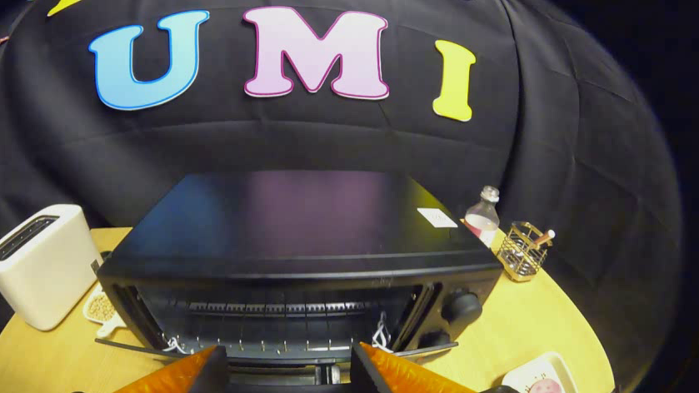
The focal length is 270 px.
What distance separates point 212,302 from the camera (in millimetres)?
280

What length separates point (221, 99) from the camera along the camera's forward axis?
0.584m

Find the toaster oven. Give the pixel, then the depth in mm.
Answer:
(295,265), 180 mm

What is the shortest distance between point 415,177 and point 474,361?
63.2 cm

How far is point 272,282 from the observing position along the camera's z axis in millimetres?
164

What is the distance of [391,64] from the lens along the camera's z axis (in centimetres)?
67.4

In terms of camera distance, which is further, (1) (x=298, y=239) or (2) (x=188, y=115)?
(2) (x=188, y=115)

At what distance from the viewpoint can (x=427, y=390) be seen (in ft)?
0.265

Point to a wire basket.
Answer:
[524, 250]

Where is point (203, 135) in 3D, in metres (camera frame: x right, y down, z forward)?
(-0.353, -0.193, 0.607)

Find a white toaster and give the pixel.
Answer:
[43,263]

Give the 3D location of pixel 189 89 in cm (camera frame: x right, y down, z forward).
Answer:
(-36.4, -32.6, 54.5)

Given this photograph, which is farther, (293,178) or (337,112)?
(337,112)

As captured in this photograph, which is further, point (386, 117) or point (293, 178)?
point (386, 117)

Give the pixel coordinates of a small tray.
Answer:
[557,369]

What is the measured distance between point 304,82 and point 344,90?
104mm

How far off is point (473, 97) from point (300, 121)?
578 millimetres

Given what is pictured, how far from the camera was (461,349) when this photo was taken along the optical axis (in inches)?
13.59

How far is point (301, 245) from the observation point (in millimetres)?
205

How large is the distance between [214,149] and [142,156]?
203 millimetres

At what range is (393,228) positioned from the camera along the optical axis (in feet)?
0.813
